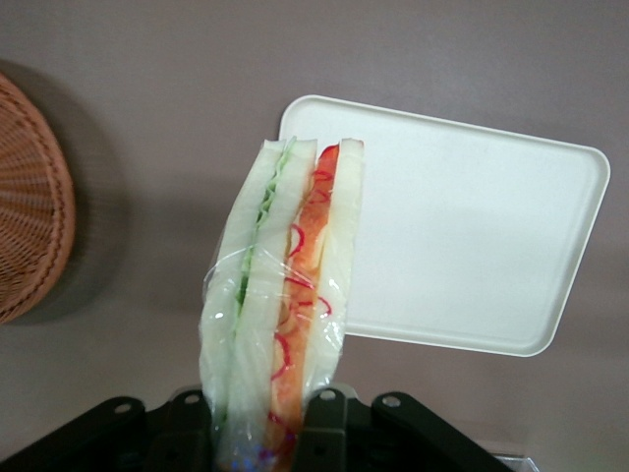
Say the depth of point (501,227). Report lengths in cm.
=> around 45.4 cm
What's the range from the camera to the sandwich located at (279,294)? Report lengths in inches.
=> around 4.8 in
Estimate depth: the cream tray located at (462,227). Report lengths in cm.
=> around 45.2 cm
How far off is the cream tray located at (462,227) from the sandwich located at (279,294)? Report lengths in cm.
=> around 38.0 cm
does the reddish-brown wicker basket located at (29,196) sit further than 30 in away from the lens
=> no
